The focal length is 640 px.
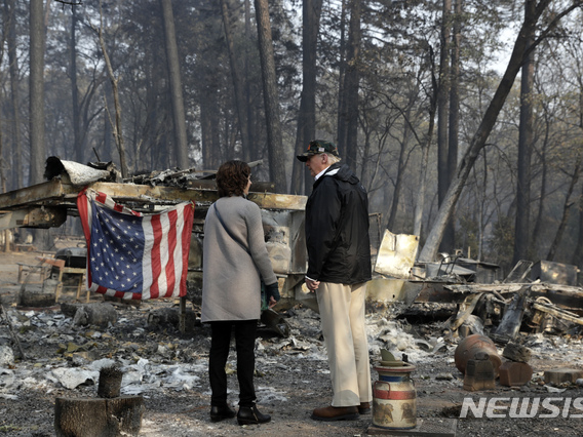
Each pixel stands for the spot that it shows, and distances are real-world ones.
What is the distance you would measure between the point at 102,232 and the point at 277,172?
1534 cm

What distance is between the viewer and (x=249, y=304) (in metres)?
4.77

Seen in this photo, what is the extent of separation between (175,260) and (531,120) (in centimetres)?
2139

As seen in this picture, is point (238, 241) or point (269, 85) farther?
point (269, 85)

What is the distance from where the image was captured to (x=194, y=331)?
1066 centimetres

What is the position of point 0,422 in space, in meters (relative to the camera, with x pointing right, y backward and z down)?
(-2.42, -5.31, 1.69)

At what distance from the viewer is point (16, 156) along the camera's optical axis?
1624 inches

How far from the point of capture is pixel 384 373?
445 centimetres

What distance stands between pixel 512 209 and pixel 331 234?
31252 mm

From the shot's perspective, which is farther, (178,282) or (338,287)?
(178,282)

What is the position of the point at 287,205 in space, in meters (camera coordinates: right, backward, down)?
(-0.05, -9.22, -0.18)

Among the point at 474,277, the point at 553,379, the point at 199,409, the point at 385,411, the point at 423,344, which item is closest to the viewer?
the point at 385,411

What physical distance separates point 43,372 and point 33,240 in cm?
2231

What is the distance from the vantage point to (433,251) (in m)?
18.1

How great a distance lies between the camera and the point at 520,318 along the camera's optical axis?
10.5 m

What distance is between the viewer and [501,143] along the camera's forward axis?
1984 inches

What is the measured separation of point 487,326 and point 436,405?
645 centimetres

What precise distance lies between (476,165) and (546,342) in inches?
1595

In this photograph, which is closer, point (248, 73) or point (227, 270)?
point (227, 270)

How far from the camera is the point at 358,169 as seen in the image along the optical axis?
135 ft

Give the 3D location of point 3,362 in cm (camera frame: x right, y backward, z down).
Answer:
(-344, -763, 172)

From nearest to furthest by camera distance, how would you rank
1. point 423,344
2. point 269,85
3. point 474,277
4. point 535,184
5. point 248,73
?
point 423,344, point 474,277, point 269,85, point 248,73, point 535,184

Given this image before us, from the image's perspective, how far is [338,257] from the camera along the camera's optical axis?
4.83m
